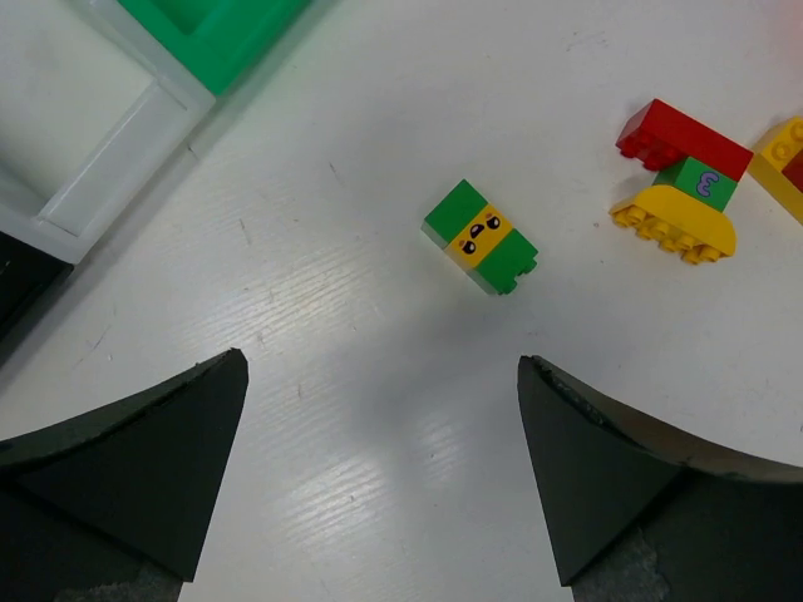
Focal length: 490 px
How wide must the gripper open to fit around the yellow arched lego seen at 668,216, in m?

0.033

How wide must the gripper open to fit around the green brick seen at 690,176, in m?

0.018

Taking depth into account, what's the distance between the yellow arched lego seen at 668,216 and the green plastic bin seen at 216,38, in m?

0.260

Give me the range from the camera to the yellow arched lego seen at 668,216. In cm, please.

26.8

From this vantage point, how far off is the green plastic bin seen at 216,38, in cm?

25.3

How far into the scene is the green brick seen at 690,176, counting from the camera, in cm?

26.9

